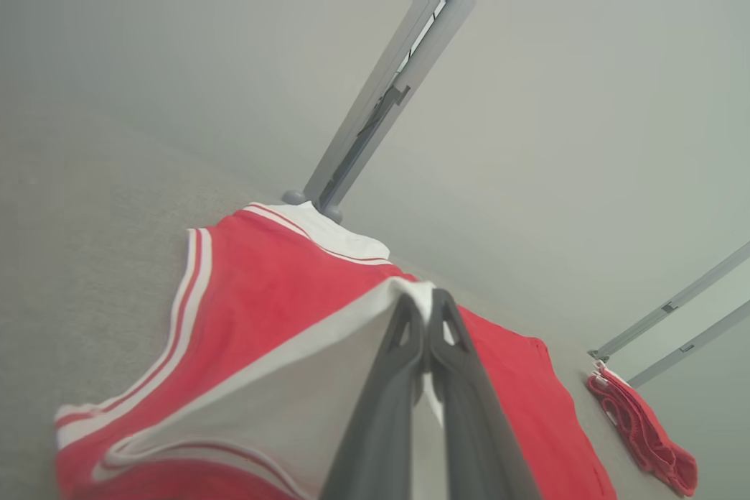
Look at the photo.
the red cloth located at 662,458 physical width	4.8 centimeters
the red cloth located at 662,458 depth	42.6 centimeters
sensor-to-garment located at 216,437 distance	14.5 centimeters
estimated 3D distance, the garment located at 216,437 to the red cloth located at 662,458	50.1 centimeters
